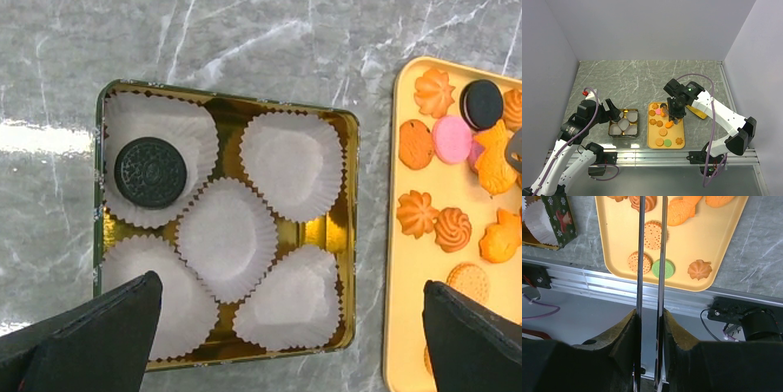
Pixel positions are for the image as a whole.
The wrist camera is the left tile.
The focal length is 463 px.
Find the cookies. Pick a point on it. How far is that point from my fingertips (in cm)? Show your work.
Where the fingertips would meet: pixel (289, 288), depth ~ 14.9 cm
Cookies: pixel (451, 229), depth ~ 42.1 cm
Forward = object depth - fingertip depth = 42.1 - 14.9 = 27.2 cm
Right of the fingertips ~ 13.7 cm
Down from the fingertips ~ -2.1 cm
Total distance = sqrt(forward**2 + right**2 + down**2) = sqrt(27.2**2 + 13.7**2 + (-2.1)**2) = 30.5 cm
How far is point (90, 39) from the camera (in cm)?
29.9
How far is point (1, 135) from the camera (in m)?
0.279
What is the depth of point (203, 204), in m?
0.307
